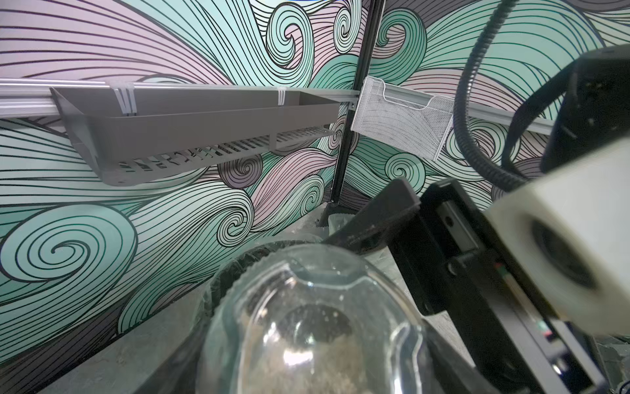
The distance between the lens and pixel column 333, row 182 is 91.2 cm.
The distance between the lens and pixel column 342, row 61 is 65.2 cm.
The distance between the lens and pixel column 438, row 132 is 59.7 cm.
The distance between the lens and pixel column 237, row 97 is 39.3 cm.
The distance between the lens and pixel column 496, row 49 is 54.8 cm.
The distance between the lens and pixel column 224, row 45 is 37.8 cm.
